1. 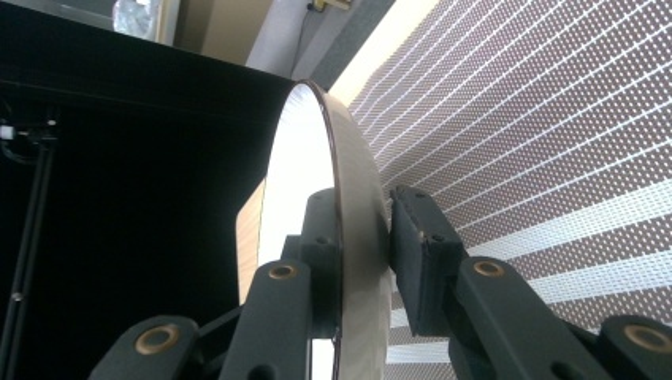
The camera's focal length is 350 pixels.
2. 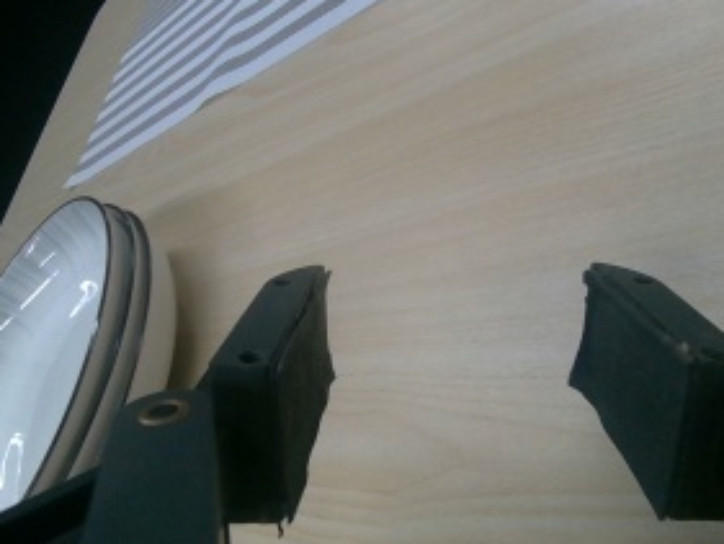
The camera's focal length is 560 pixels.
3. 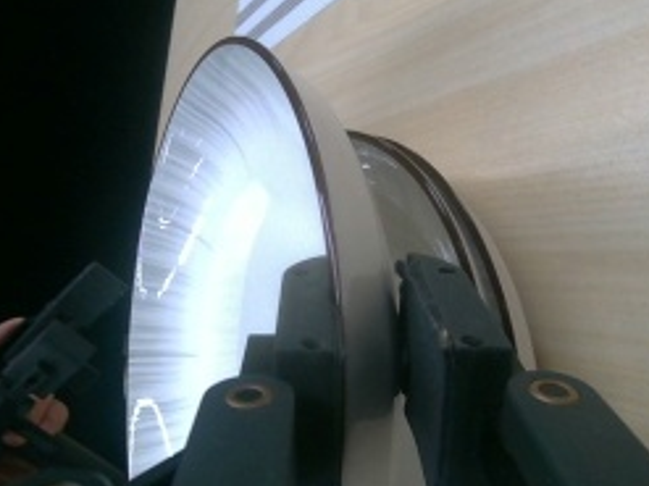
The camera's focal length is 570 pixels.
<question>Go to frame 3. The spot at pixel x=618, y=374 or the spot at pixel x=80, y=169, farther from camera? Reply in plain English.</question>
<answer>From the camera's viewpoint, the farther of the spot at pixel x=618, y=374 and the spot at pixel x=80, y=169 is the spot at pixel x=80, y=169.</answer>
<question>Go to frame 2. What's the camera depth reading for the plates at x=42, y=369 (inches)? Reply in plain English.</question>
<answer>Seen from the camera, the plates at x=42, y=369 lie at a depth of 12.3 inches.</answer>
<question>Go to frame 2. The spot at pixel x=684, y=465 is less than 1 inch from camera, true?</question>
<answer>No.</answer>
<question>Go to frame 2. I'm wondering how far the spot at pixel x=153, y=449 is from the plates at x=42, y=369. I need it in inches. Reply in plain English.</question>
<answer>The spot at pixel x=153, y=449 lies at a distance from the plates at x=42, y=369 of about 11.5 inches.</answer>
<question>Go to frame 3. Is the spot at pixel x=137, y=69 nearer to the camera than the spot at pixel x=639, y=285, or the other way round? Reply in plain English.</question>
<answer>Of the spot at pixel x=639, y=285 and the spot at pixel x=137, y=69, the lower depth value goes to the spot at pixel x=639, y=285.</answer>
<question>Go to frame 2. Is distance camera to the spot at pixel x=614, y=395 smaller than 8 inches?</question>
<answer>Yes.</answer>
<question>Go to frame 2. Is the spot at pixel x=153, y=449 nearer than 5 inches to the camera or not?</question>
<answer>Yes.</answer>
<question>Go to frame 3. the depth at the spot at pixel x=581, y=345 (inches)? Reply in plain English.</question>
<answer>The distance from the camera to the spot at pixel x=581, y=345 is 5.6 inches.</answer>
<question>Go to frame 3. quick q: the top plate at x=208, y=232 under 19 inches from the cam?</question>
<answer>Yes.</answer>
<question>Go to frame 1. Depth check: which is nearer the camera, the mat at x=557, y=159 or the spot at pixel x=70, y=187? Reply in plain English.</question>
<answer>Looking at the mat at x=557, y=159 and the spot at pixel x=70, y=187, what sits nearer the lens is the mat at x=557, y=159.</answer>
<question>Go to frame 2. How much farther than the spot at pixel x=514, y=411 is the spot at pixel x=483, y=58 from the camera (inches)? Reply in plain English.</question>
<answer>The range offset of the spot at pixel x=483, y=58 beyond the spot at pixel x=514, y=411 is 2.2 inches.</answer>
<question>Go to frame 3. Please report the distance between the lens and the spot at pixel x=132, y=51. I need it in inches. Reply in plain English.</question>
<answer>The picture puts the spot at pixel x=132, y=51 at a depth of 50.0 inches.</answer>
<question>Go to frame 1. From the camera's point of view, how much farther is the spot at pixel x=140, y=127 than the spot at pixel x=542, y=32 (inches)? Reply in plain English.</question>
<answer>The spot at pixel x=140, y=127 sits deeper in the scene than the spot at pixel x=542, y=32, by 43.9 inches.</answer>
